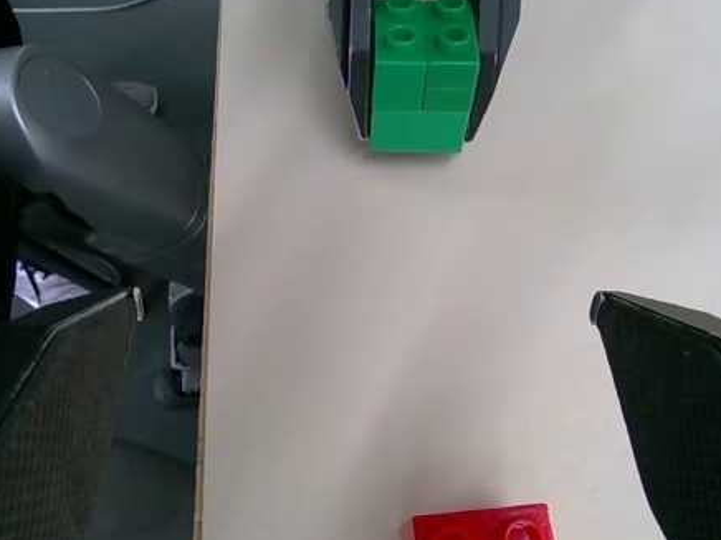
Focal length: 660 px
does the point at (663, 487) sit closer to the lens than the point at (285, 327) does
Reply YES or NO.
YES.
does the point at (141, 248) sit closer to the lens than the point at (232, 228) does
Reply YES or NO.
NO.
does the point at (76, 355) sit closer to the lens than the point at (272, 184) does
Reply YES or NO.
YES.
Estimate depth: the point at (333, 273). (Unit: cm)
20.7 centimetres.
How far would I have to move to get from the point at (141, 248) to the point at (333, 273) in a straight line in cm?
29.0 centimetres.
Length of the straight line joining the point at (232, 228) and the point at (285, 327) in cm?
3.8 centimetres.
